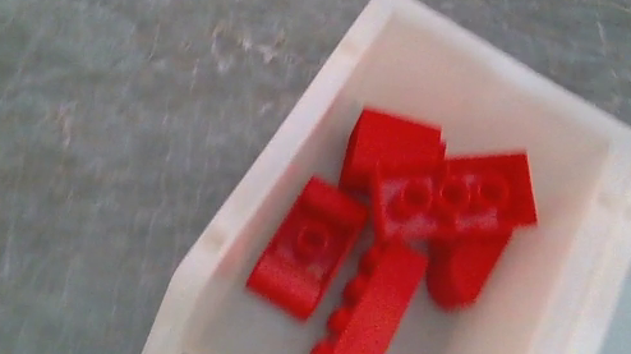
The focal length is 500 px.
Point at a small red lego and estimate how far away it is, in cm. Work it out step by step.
Pixel: (299, 262)
Edge pixels: (275, 303), (343, 193)
Apparent size = sqrt((343 - 275)^2 + (303 - 193)^2) = 129 px
True size ≈ 5.8 cm
Depth = focal length * true size / apparent size = 500 * 5.8 / 129 = 22.5 cm
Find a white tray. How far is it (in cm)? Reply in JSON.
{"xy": [535, 330], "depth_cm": 16.9}
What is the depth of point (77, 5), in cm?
26.8
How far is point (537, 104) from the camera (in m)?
0.198
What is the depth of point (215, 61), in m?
0.269
